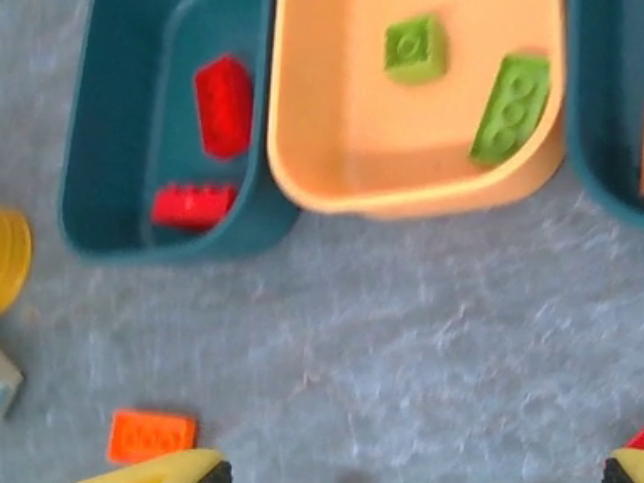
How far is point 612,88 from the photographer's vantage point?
319 millimetres

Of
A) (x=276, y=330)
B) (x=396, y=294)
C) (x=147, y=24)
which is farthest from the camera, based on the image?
(x=147, y=24)

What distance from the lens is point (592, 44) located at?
0.30 metres

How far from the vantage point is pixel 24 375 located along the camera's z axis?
542 millimetres

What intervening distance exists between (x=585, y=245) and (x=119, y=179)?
329 mm

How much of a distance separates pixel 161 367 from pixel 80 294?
0.354 feet

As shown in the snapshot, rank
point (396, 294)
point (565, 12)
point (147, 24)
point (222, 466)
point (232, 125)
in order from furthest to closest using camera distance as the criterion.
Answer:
point (147, 24) > point (232, 125) > point (396, 294) > point (565, 12) > point (222, 466)

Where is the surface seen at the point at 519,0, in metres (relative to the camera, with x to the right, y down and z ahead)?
(0.116, -0.142, 0.373)

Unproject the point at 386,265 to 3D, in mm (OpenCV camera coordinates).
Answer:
(38, 14, 387)

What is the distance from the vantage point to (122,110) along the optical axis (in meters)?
0.50

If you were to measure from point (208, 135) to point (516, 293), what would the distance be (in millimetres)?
236

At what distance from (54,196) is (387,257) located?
1.059 ft

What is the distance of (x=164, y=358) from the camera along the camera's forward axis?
466mm

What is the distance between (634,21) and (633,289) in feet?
0.48

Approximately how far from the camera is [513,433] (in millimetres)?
324

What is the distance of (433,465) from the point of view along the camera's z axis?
34.3cm

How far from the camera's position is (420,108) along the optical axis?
39.5 centimetres

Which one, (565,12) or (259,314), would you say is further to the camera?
(259,314)

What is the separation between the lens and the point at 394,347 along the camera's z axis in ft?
1.22

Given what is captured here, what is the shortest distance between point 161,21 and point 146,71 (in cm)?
4.5

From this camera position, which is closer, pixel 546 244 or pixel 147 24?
pixel 546 244

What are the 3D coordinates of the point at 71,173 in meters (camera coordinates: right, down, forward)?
(-0.165, -0.046, 0.465)

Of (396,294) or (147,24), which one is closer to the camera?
(396,294)
